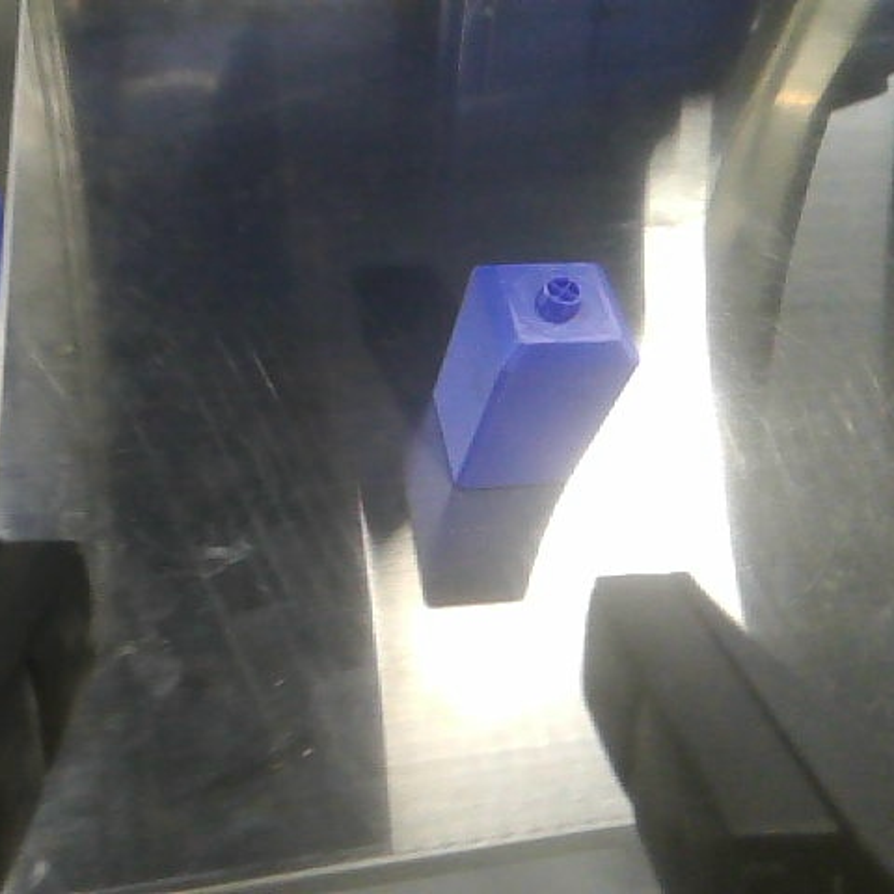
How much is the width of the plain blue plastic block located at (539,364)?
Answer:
Around 66 mm, I'd say.
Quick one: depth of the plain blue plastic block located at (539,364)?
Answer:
I'd say 277 mm.
